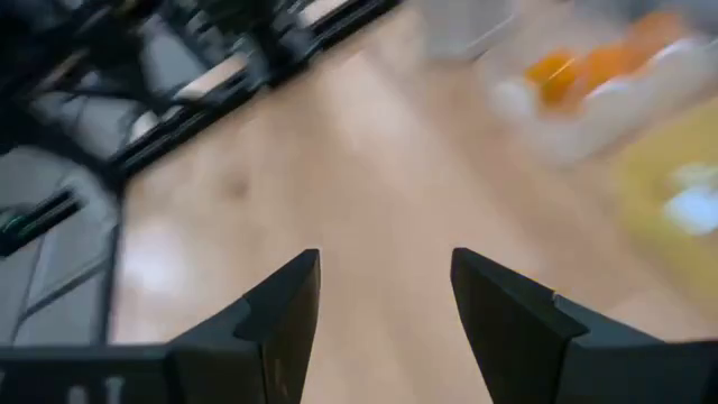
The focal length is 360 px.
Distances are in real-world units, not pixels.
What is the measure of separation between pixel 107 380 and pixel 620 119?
0.405 m

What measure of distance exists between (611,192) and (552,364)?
1.009ft

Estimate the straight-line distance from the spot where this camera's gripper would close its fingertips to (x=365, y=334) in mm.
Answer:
239

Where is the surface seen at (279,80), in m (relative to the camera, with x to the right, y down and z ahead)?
(-0.128, -0.203, 0.598)

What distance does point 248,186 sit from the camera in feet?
1.640

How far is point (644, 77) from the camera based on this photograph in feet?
1.034

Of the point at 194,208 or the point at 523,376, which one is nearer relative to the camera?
the point at 523,376

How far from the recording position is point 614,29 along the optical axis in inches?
15.64

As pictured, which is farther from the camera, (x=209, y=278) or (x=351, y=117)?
(x=351, y=117)

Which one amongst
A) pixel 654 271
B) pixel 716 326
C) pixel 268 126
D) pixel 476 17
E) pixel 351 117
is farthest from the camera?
pixel 268 126

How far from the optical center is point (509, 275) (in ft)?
0.280

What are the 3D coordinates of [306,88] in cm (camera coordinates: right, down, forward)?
(-8.0, -18.1, 57.3)

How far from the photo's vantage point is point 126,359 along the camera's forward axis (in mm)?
35

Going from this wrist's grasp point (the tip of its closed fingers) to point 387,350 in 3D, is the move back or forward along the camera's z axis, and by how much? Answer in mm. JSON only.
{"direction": "forward", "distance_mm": 202}

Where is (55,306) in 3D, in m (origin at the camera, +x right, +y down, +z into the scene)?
(-0.440, 0.151, 0.524)

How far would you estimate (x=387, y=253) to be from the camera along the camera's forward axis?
0.362 m

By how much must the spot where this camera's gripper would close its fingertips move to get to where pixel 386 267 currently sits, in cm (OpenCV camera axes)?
(1.7, 4.4, 24.4)

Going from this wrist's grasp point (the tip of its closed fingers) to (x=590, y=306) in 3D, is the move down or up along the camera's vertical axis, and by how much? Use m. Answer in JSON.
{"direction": "down", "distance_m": 0.059}

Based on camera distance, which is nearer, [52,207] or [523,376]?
[523,376]

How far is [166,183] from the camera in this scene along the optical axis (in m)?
0.587

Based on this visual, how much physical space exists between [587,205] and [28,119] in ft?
1.465

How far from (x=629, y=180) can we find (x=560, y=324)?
1.039ft

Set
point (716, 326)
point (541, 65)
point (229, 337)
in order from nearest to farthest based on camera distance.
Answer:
point (229, 337) < point (716, 326) < point (541, 65)

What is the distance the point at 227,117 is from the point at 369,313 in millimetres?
446

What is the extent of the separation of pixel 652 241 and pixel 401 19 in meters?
0.461

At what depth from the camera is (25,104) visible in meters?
0.256

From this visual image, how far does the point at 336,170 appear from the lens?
1.478ft
